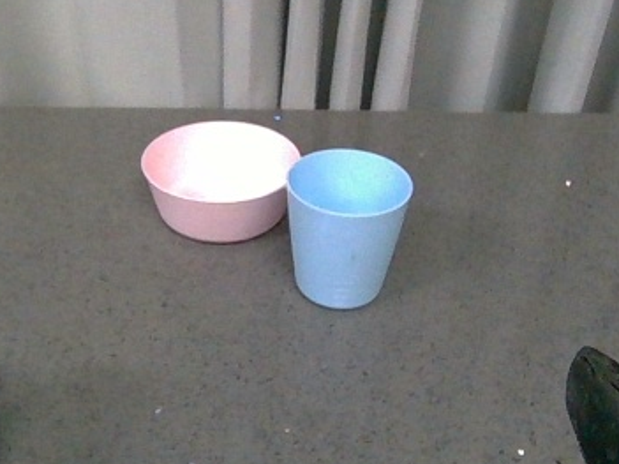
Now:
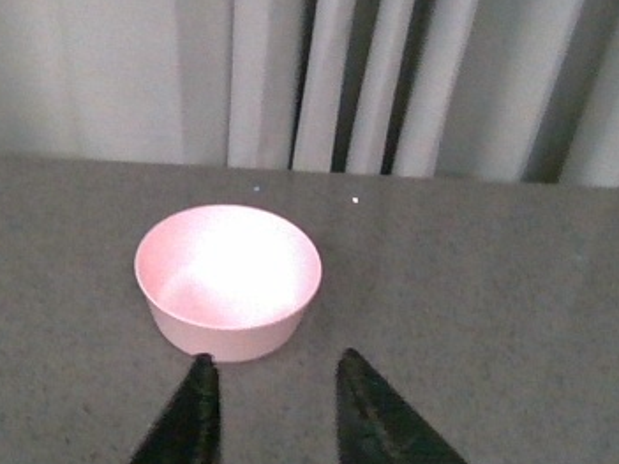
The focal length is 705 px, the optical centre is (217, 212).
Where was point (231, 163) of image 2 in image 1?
[226, 105]
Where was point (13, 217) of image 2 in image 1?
[34, 150]
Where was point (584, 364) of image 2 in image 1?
[534, 238]
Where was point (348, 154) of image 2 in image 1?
[330, 93]
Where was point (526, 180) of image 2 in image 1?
[492, 110]
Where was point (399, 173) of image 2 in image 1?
[376, 108]
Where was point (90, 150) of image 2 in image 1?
[101, 100]
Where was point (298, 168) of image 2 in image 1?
[286, 106]
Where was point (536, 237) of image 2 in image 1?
[498, 151]
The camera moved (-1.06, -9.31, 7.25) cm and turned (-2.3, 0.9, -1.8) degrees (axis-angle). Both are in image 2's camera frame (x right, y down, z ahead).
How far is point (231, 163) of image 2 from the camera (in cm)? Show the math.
In image 1: (226, 105)
Lens distortion: small
Corrected for the turn = (226, 105) rotated by (2.3, -0.9, 1.8) degrees = (219, 76)
Shift in y = 76 − 163 = -87 px
Pixels from centre = 76 − 212 = -136 px
Depth = (focal length × move down − pixels from centre × move ahead) ÷ shift = (705 × (-9.31) − (-136) × 7.25) ÷ (-87) = (-6563.55 − (-986)) ÷ (-87) = -5577.55 ÷ (-87) = 64.1 cm
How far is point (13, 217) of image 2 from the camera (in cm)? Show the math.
In image 1: (34, 150)
Lens distortion: small
Corrected for the turn = (34, 150) rotated by (2.3, -0.9, 1.8) degrees = (24, 115)
Shift in y = 115 − 217 = -102 px
Pixels from centre = 115 − 212 = -97 px
Depth = (focal length × move down − pixels from centre × move ahead) ÷ shift = (705 × (-9.31) − (-97) × 7.25) ÷ (-102) = (-6563.55 − (-703.25)) ÷ (-102) = -5860.3 ÷ (-102) = 57.5 cm
